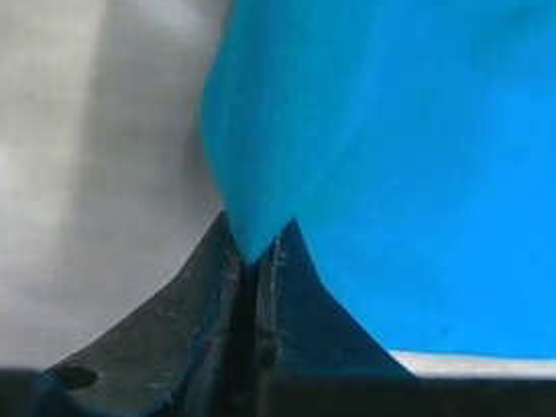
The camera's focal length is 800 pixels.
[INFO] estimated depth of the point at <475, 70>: 0.19 meters
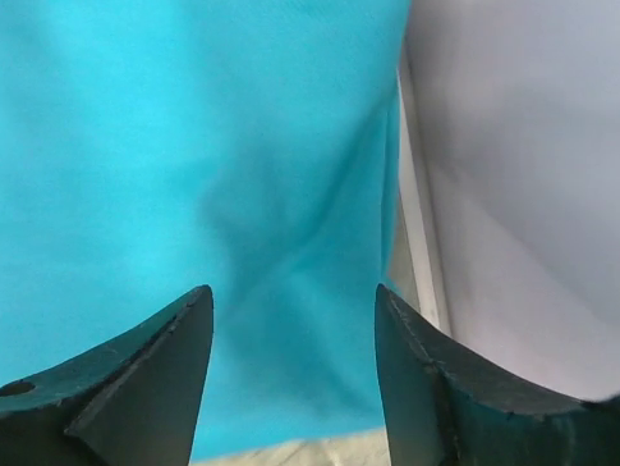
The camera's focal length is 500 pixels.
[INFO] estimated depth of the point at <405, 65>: 0.21 meters
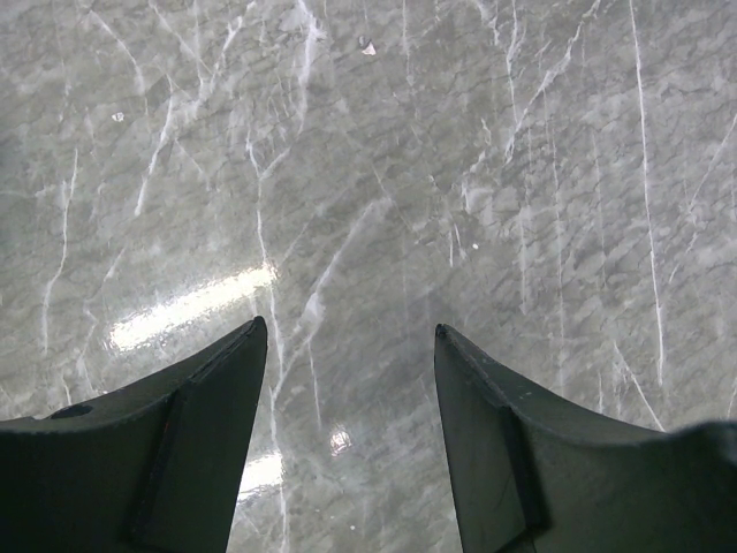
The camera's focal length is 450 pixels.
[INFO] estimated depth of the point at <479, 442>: 0.09 meters
